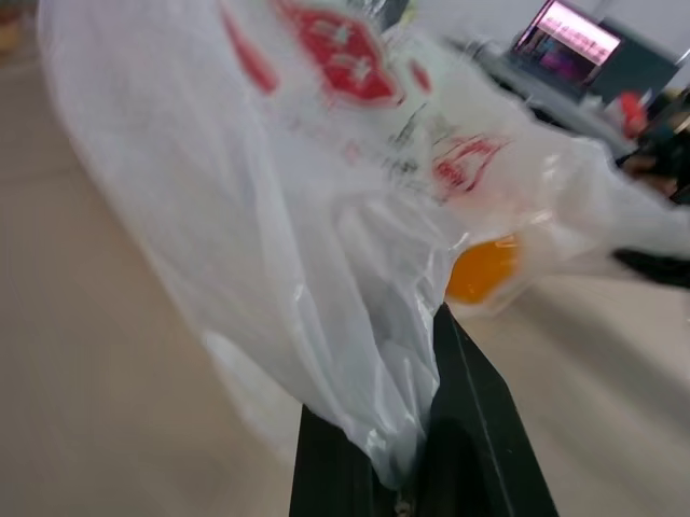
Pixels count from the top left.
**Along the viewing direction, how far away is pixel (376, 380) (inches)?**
around 2.4 inches

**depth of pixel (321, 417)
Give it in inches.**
around 2.4 inches

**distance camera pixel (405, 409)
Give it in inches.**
around 2.4 inches

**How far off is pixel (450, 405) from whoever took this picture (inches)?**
around 2.4 inches

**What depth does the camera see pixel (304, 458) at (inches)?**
around 2.2 inches

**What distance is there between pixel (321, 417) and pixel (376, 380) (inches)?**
around 0.4 inches

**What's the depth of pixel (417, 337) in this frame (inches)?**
around 2.6 inches

